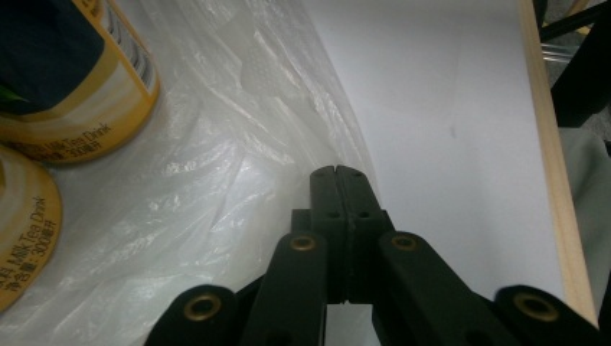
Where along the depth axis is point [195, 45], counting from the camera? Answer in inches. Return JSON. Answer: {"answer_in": 5.6}
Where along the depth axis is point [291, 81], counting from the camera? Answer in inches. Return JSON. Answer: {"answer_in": 5.0}
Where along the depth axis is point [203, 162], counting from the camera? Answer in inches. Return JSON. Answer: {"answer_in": 4.8}
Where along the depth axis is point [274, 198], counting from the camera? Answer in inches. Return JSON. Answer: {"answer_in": 3.9}
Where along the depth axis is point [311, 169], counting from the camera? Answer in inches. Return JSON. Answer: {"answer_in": 4.2}
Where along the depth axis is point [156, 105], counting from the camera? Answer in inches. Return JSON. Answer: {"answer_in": 5.2}
